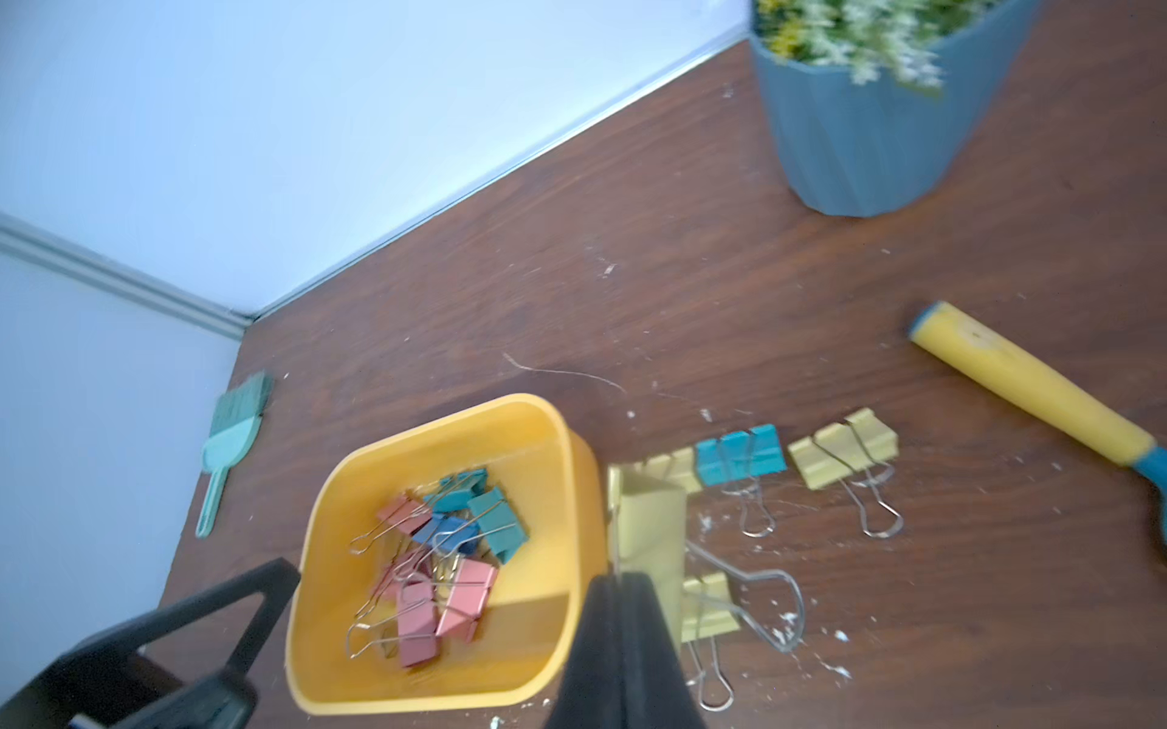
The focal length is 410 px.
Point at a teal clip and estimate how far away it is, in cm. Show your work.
Pixel: (496, 520)
Edges: (481, 494), (514, 553)
Apparent span = √((514 - 481)² + (553 - 494)²) = 68 px
Actual span ≈ 5.3 cm
Depth = focal length × actual span / apparent span = 410 × 5.3 / 68 = 32.0 cm
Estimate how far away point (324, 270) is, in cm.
62.7
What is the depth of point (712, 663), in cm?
23.3
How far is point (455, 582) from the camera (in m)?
0.304
